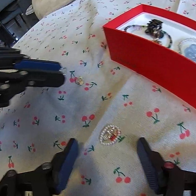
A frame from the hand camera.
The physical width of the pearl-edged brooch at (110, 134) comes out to 2 centimetres.
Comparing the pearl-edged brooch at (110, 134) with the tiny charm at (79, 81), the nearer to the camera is the pearl-edged brooch.
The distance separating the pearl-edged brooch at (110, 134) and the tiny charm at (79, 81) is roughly 8 centimetres.
